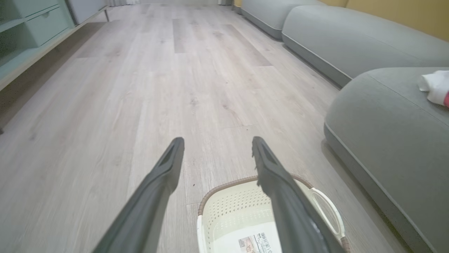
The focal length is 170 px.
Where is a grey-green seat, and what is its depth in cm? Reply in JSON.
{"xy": [387, 127], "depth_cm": 45.9}
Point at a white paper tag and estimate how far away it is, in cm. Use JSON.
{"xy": [254, 244], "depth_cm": 46.4}
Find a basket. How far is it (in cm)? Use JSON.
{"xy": [236, 225], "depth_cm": 49.8}
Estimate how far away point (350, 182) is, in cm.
62.6
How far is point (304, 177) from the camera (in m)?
0.638
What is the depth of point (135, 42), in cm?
159.9
